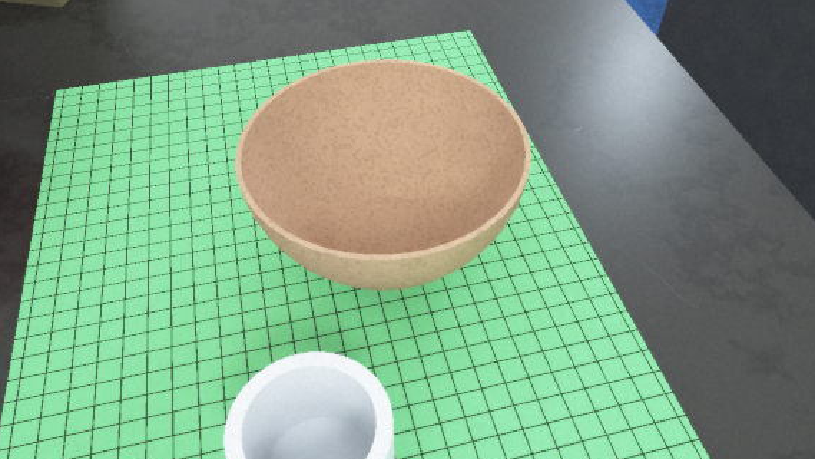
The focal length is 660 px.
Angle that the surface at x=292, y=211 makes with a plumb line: 37 degrees
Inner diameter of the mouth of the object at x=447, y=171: 0.108 m
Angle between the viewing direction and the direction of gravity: 41 degrees
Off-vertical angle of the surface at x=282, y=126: 16 degrees
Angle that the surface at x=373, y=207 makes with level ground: 0 degrees
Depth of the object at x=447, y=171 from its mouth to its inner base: 0.053 m
